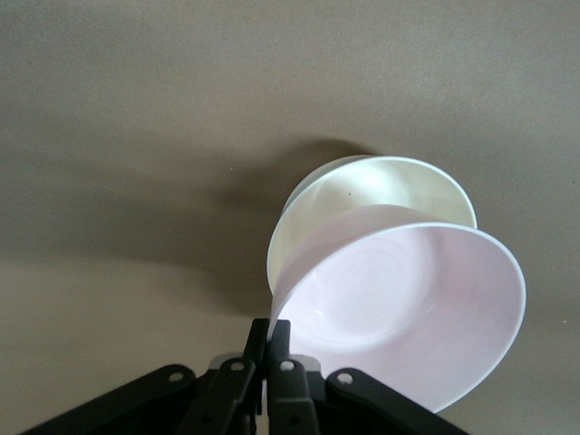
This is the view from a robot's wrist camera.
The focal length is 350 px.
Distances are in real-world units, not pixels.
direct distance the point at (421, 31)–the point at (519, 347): 0.27 m
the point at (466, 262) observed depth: 0.18 m
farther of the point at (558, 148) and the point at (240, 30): the point at (558, 148)
